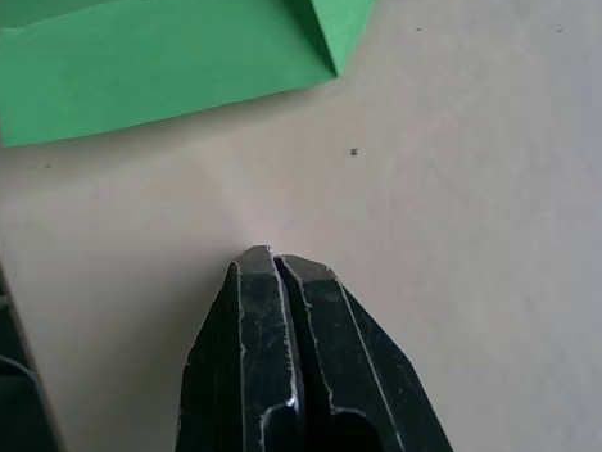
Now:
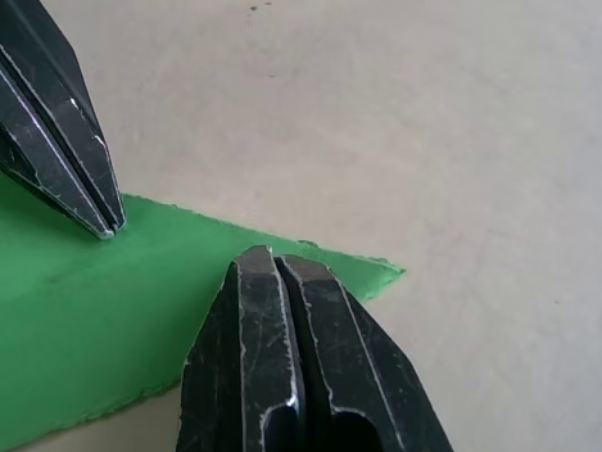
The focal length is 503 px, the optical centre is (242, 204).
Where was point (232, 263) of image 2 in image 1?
on the gripper
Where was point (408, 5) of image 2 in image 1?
out of view
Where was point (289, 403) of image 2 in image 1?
on the gripper
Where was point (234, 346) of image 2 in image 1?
on the gripper
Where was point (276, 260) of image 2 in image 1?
on the gripper
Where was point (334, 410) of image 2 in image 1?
on the gripper
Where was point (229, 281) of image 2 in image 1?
on the gripper
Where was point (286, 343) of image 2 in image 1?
on the gripper
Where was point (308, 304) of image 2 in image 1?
on the gripper
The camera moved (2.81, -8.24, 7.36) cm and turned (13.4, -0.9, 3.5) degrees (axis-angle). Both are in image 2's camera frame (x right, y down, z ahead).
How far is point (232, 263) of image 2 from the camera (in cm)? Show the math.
Match in image 1: it moves with the camera, so can't triangulate
Depth ≈ 8.6 cm
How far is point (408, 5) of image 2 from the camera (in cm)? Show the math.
Match in image 1: out of view, so can't triangulate
Depth ≈ 15.8 cm
